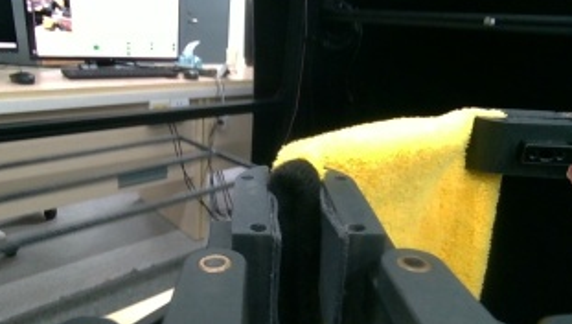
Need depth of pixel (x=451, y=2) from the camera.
roughly 1.22 meters
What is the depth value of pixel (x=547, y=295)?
roughly 1.12 meters
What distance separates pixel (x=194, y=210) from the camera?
roughly 1.78 meters
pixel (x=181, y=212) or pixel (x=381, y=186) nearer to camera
pixel (x=381, y=186)
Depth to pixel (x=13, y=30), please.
roughly 1.40 meters
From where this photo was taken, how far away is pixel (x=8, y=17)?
roughly 1.38 meters
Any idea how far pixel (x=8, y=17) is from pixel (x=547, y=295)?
roughly 1.94 meters
